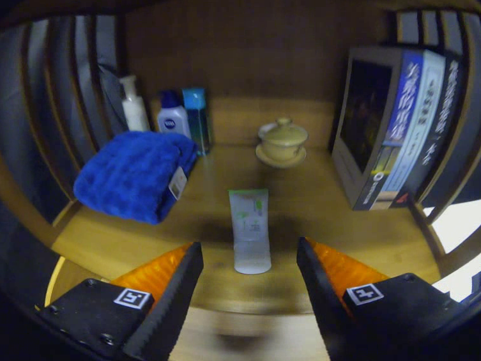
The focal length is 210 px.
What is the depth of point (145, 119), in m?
0.40
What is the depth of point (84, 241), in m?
0.21
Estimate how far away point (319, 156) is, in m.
0.40
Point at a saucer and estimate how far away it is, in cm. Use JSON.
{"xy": [281, 165], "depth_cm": 36.5}
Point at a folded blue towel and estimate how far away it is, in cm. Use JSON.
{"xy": [133, 174], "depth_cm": 26.6}
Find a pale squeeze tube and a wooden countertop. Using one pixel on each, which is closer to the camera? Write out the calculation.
Pale squeeze tube: pixel (250, 232), depth ≈ 23.9 cm
Wooden countertop: pixel (320, 206), depth ≈ 28.4 cm
Comparison: 23.9 < 28.4
Answer: pale squeeze tube
